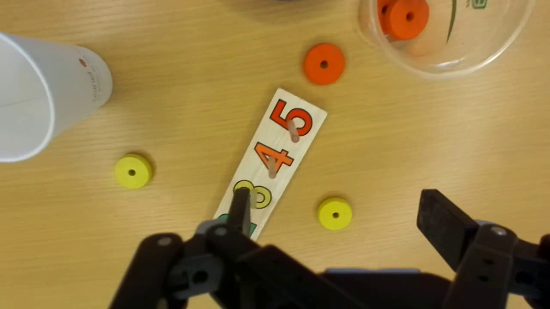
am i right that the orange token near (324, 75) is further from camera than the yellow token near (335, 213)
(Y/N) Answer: N.
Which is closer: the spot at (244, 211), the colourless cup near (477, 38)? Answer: I'd say the spot at (244, 211).
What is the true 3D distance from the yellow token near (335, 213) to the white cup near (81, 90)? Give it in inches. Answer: The distance is about 10.3 inches.
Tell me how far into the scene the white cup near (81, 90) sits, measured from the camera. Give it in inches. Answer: It's about 9.5 inches away.
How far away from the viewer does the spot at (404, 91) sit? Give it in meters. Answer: Depth: 0.305 meters.
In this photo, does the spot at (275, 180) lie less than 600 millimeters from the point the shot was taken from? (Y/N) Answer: Y.
